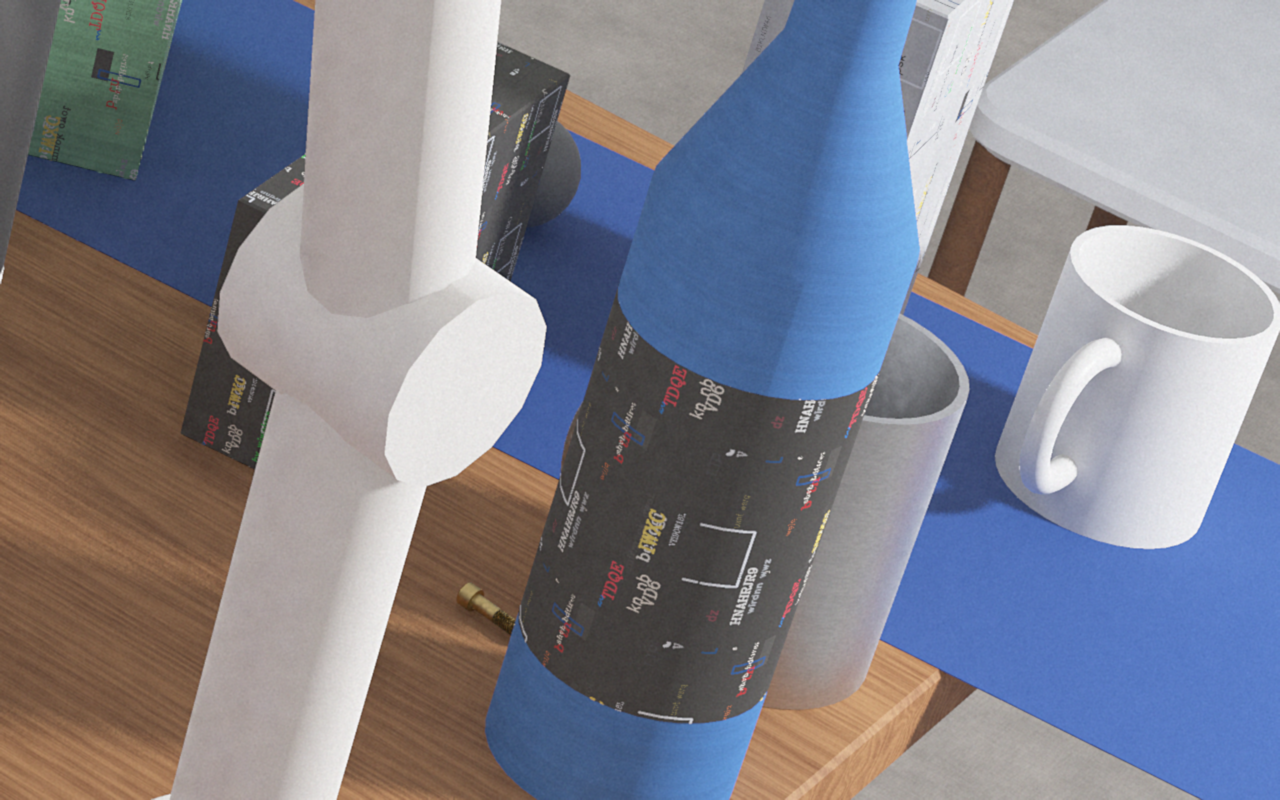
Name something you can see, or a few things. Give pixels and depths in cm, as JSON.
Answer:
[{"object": "mug", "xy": [1136, 386], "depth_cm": 131.5}]

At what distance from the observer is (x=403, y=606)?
1.196m

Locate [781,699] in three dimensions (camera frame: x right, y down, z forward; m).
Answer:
(0.043, 0.092, 1.201)

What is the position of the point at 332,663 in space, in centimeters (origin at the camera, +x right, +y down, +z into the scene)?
(-7.5, 6.4, 95.7)

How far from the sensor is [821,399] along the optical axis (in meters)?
1.061

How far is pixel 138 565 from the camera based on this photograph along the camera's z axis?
1.177 m

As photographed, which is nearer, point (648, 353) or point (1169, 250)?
point (648, 353)

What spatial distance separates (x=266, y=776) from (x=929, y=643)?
0.342 metres

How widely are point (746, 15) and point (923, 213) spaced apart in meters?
2.412

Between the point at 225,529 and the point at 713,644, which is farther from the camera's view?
the point at 225,529

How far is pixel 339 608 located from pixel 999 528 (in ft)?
1.418

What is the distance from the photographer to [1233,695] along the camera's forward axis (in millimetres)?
1282

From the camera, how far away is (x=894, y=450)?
1.159 meters

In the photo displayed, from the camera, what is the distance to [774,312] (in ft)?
3.418

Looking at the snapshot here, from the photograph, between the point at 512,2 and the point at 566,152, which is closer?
the point at 566,152

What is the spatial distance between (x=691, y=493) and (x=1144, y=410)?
0.293 meters

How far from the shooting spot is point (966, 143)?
3.642 meters

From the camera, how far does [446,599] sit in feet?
3.957
